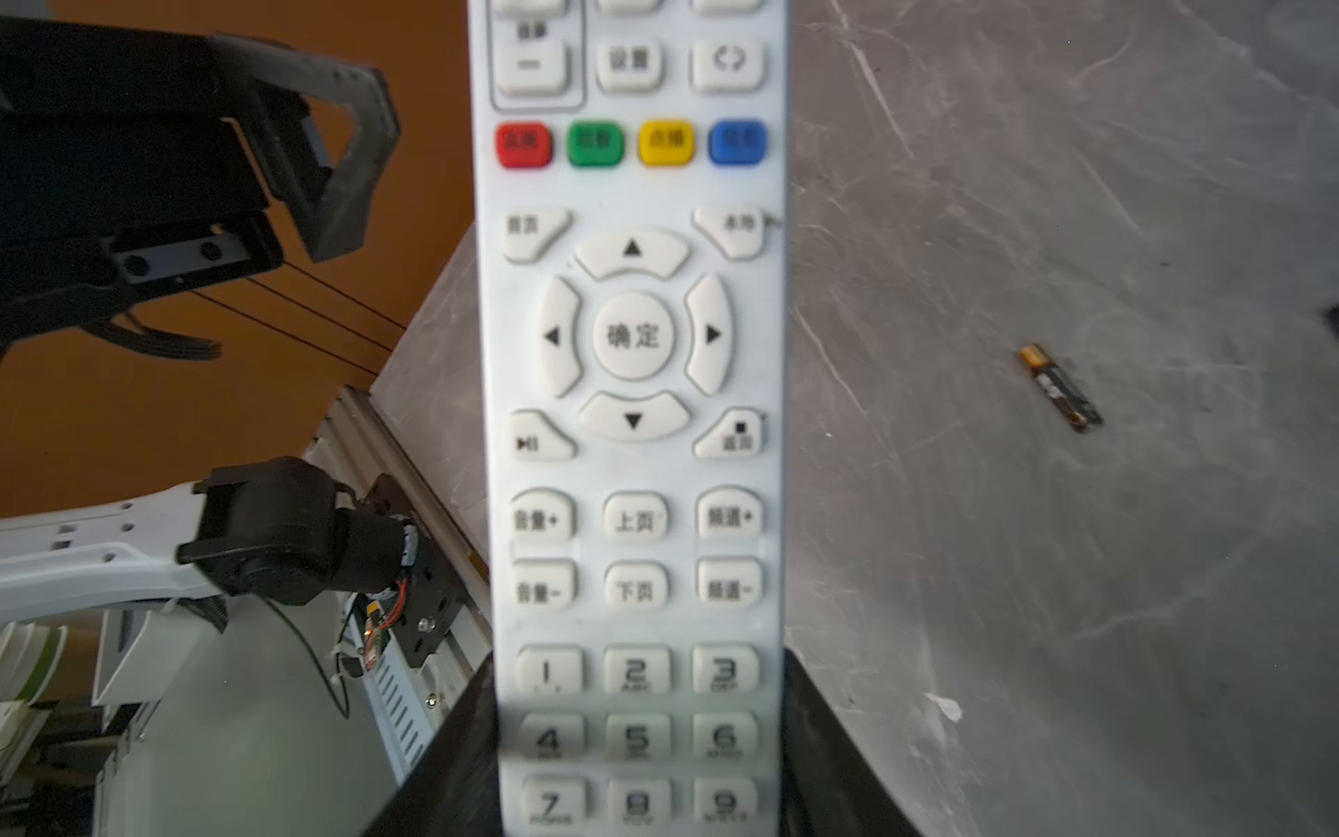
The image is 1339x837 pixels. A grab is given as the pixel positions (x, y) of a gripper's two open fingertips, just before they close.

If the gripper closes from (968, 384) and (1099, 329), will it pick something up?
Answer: Yes

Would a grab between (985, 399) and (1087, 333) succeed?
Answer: Yes

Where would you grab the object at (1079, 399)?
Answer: [[1019, 407], [1096, 368]]

